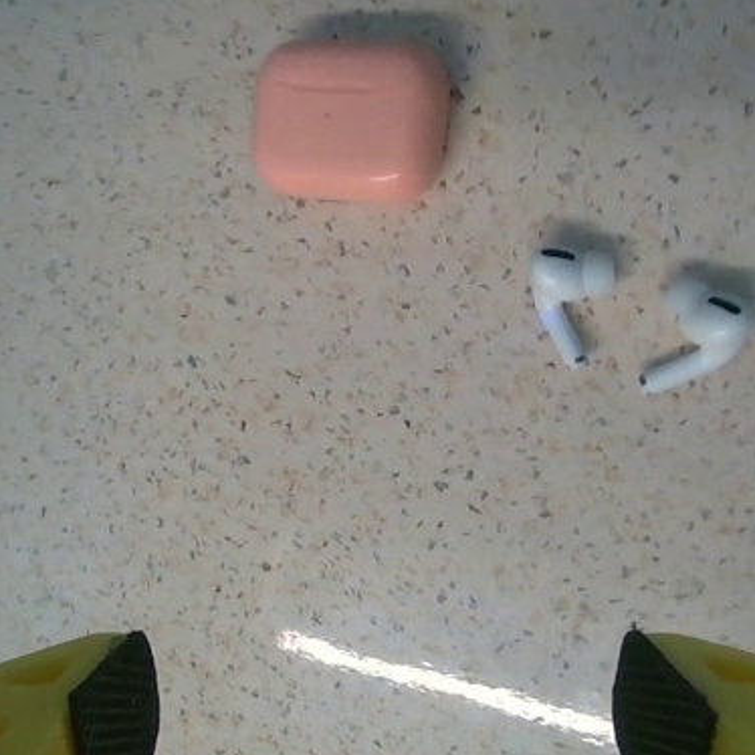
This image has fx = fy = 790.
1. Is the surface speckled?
Yes, with small dark and tan flecks.
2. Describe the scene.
A glossy pink case with rounded corners and two white wireless earbuds lie on a pale speckled surface. Two yellow gripper fingers with dark ridged pads show at the bottom corners. A bright streak of light reflects off the surface between them.
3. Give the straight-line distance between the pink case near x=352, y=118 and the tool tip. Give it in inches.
~6.4 in.
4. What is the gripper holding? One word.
Nothing
